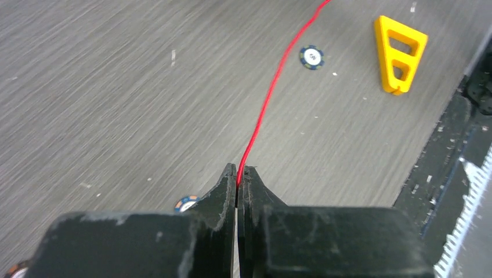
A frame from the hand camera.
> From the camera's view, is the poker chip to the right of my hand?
yes
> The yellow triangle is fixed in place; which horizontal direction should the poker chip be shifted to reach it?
right
